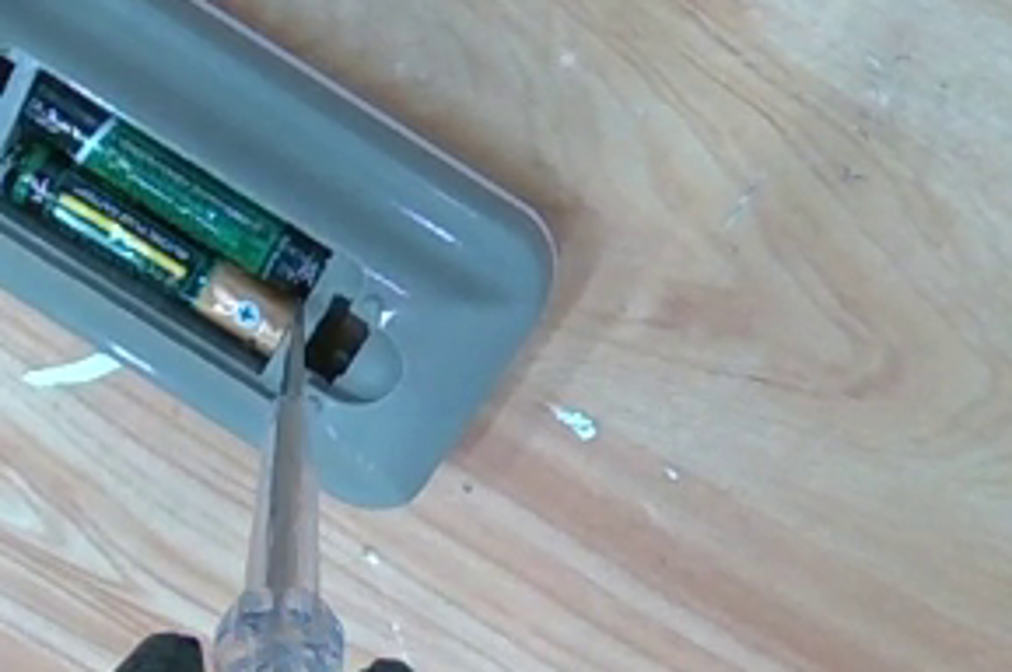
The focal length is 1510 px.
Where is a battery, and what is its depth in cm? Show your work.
Position in the image: (68, 117)
Edges: (29, 97), (316, 278)
Size in the image = sqrt((316 - 29)^2 + (278 - 97)^2) = 339 px
Real size ≈ 4.4 cm
Distance = focal length * real size / size in the image = 1510 * 4.4 / 339 = 19.6 cm
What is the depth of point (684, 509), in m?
0.223
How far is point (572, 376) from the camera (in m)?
0.217
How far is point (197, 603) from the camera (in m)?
0.252
